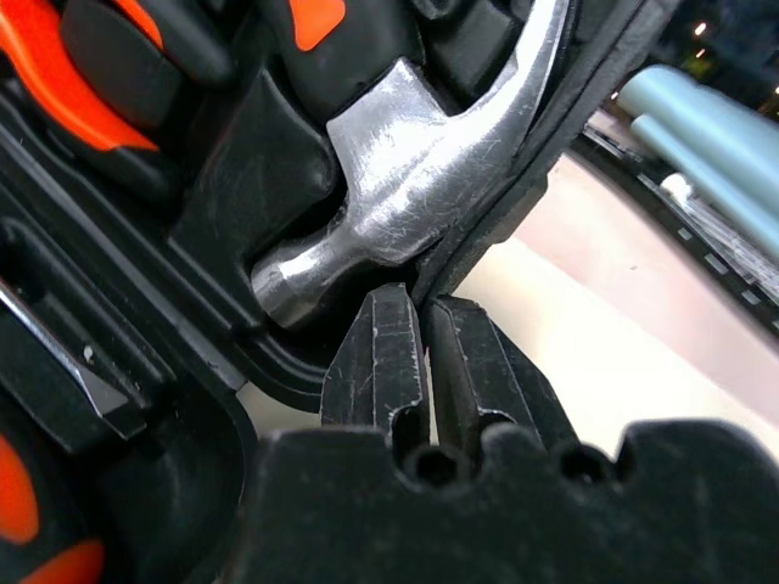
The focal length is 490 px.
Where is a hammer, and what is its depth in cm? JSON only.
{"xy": [418, 164], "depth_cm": 10.2}
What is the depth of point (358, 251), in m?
0.112
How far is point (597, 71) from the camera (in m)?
0.094
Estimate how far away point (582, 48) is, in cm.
9.5
